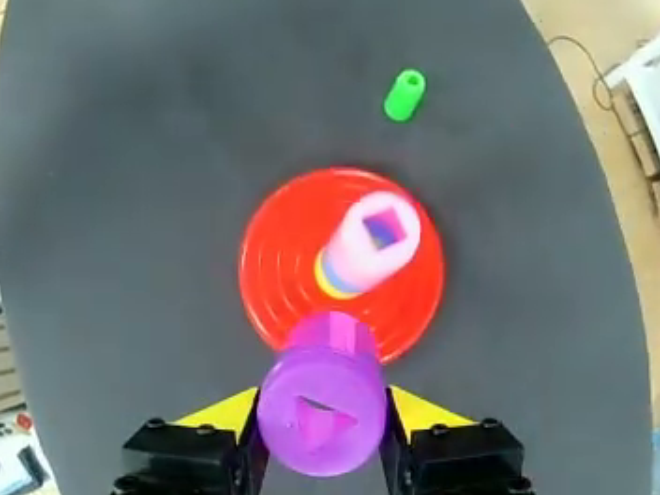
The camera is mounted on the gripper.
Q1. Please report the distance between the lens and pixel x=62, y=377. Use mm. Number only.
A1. 307

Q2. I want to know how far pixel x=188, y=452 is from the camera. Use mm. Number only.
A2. 75

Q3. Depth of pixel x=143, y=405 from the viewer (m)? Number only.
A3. 0.311

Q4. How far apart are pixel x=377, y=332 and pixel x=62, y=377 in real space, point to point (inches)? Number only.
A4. 12.0

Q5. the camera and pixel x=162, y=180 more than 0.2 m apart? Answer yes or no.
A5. Yes

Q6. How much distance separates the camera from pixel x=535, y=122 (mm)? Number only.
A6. 371

